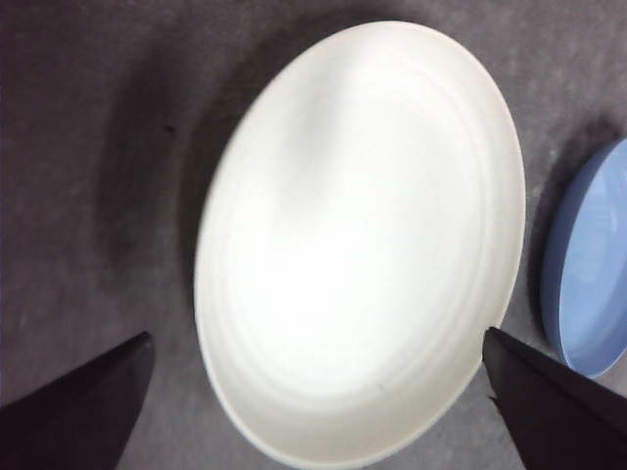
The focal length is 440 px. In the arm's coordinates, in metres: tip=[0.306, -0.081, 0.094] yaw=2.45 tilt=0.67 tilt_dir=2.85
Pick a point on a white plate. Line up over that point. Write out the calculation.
White plate: pixel (360, 242)
Going straight down, the gripper lands at: (228, 297)
Gap right in the picture ~ 0.076 m
Gap up in the picture ~ 0.015 m
Picture right, in the arm's axes = (cos(yaw), sin(yaw)) = (cos(2.45), sin(2.45)) = (-0.770, 0.638)
Picture up, in the arm's axes = (-sin(yaw), cos(yaw)) = (-0.638, -0.770)
Move = gap right * picture right + gap up * picture up = 0.076 * (-0.770, 0.638) + 0.015 * (-0.638, -0.770) = (-0.068, 0.037) m
Goal = tip + move = (0.306, -0.081) + (-0.068, 0.037) = (0.238, -0.044) m
Length of the move = sqrt((-0.068)**2 + 0.037**2) = 0.077 m
Lined up before the move (within 0.02 m)? 0.077 >= 0.02, so no
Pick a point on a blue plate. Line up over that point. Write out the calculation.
Blue plate: pixel (584, 269)
Going straight down, the gripper lands at: (228, 297)
Gap right in the picture ~ 0.320 m
Gap up in the picture ~ -0.029 m (as if seen from straight overhead; perspective puts the point's pixel above the landing spot)
Picture right, in the arm's axes = (cos(yaw), sin(yaw)) = (cos(2.45), sin(2.45)) = (-0.770, 0.638)
Picture up, in the arm's axes = (-sin(yaw), cos(yaw)) = (-0.638, -0.770)
Move = gap right * picture right + gap up * picture up = 0.320 * (-0.770, 0.638) + (-0.029) * (-0.638, -0.770) = (-0.228, 0.226) m
Goal = tip + move = (0.306, -0.081) + (-0.228, 0.226) = (0.078, 0.145) m
Length of the move = sqrt((-0.228)**2 + 0.226**2) = 0.321 m
Lined up before the move (within 0.02 m)? 0.321 >= 0.02, so no
